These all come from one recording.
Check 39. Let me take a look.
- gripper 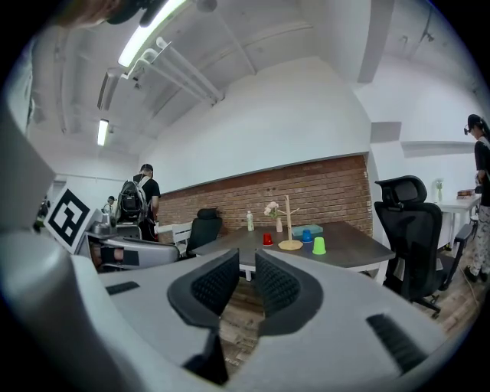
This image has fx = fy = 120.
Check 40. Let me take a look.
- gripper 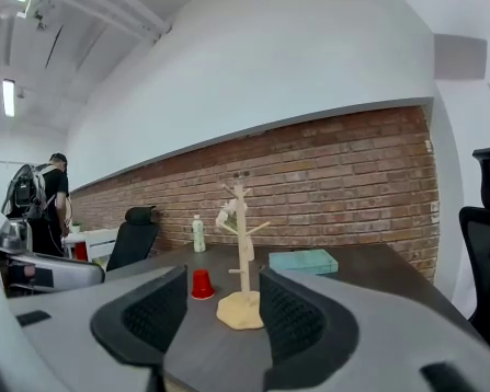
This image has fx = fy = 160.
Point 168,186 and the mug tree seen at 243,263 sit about 4 feet from each other.
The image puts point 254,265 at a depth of 2 feet.
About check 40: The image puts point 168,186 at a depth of 4 feet.
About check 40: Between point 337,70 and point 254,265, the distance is 3 feet.
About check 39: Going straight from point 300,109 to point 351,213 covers 4 feet.
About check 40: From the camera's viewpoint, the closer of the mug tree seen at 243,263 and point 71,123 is the mug tree seen at 243,263.
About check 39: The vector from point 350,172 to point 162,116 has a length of 12 feet.
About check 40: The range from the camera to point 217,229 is 4 feet.
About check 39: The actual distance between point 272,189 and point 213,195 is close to 3 feet.
